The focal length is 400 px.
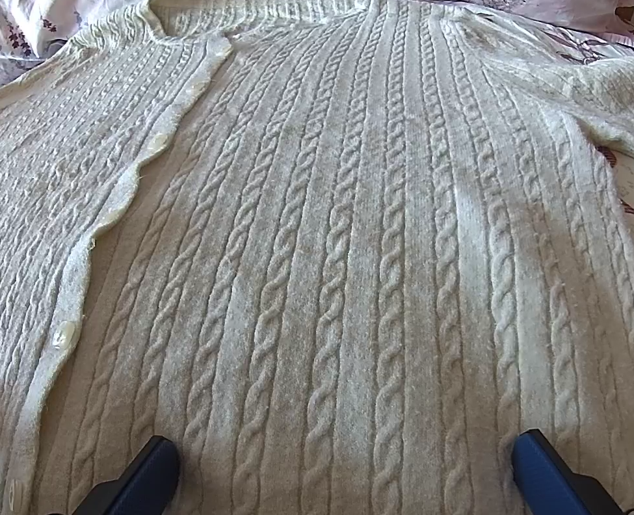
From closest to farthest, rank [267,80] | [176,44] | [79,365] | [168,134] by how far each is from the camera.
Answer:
[79,365] < [168,134] < [267,80] < [176,44]

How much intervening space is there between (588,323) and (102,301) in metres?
0.169

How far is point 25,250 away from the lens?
5.91 inches

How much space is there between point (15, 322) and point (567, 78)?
0.320 m

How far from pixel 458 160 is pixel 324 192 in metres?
0.059

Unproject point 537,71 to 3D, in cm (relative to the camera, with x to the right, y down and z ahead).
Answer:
(13.4, -12.5, 20.7)

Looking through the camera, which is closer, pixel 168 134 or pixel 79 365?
pixel 79 365

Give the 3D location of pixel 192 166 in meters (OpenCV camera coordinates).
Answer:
(-0.056, -0.042, 0.172)

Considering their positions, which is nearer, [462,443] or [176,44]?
[462,443]

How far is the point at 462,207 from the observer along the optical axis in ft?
0.470

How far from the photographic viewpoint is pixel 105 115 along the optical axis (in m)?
0.220

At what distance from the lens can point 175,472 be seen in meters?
0.092

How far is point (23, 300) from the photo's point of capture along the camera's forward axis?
133 mm

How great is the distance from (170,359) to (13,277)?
0.097 metres

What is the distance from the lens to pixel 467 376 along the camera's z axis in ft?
0.348

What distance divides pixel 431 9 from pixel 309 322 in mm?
304

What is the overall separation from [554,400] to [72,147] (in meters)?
0.263

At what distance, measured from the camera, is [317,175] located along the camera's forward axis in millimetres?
161

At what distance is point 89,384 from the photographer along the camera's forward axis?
111mm

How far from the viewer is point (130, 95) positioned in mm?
232

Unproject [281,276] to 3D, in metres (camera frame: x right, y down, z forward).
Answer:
(-0.012, 0.006, 0.131)

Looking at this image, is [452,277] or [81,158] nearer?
[452,277]

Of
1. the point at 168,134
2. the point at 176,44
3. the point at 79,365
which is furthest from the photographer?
the point at 176,44
